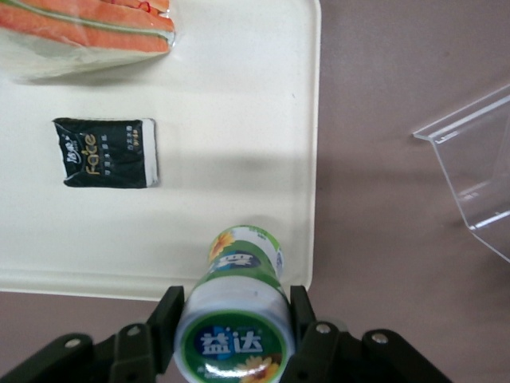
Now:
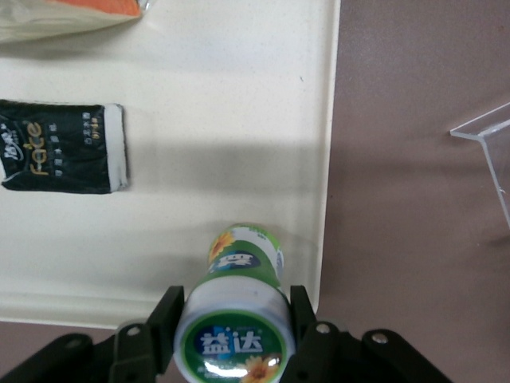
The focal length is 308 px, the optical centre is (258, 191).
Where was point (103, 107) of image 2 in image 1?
[141, 121]
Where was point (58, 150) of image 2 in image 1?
[107, 155]
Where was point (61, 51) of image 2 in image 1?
[108, 79]
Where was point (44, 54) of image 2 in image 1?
[94, 82]
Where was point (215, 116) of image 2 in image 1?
[226, 126]
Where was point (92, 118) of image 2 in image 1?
[133, 130]
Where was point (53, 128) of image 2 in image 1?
[104, 138]
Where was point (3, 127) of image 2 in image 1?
[67, 138]
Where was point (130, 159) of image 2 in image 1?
[159, 161]
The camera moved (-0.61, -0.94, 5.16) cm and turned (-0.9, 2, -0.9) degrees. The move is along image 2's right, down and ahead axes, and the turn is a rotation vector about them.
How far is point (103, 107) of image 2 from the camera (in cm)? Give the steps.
Match in image 1: (141, 121)
Lens distortion: small
With the camera's turn undone = (141, 121) rotated by (0.9, -2, 0.9) degrees = (129, 113)
Shift in x = 129 - 103 = 26 px
Pixels from centre = 129 - 258 = -129 px
Depth = (focal length * move right - pixels from centre * move ahead) / shift = (308 * (-0.61) - (-129) * 5.16) / 26 = (-187.88 - (-665.64)) / 26 = 477.76 / 26 = 18.4 cm
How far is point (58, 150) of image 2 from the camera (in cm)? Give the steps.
Match in image 1: (107, 155)
Lens distortion: small
With the camera's turn undone = (107, 155) rotated by (0.9, -2, 0.9) degrees = (94, 147)
Shift in x = 94 - 58 = 36 px
Pixels from centre = 94 - 258 = -164 px
Depth = (focal length * move right - pixels from centre * move ahead) / shift = (308 * (-0.61) - (-164) * 5.16) / 36 = (-187.88 - (-846.24)) / 36 = 658.36 / 36 = 18.3 cm
